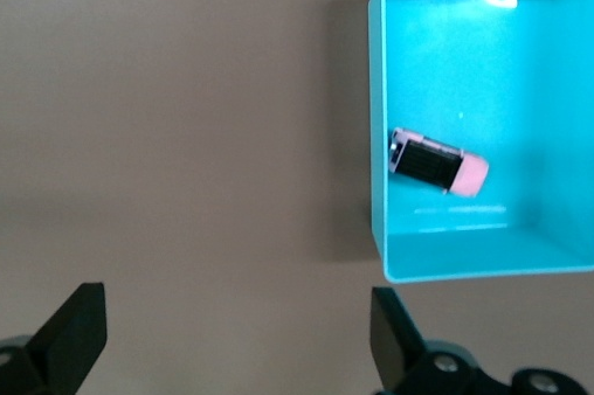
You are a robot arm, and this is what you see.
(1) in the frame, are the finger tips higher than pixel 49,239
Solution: No.
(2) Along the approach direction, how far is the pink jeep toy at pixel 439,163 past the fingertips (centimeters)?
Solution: Around 35.0 cm.
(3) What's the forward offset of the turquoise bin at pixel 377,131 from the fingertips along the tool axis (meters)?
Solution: Around 0.341 m.
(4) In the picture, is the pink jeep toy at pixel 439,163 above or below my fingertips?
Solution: Above.
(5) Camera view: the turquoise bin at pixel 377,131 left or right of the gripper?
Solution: Right.
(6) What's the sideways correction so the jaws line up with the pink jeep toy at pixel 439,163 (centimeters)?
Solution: 20.5 cm right.
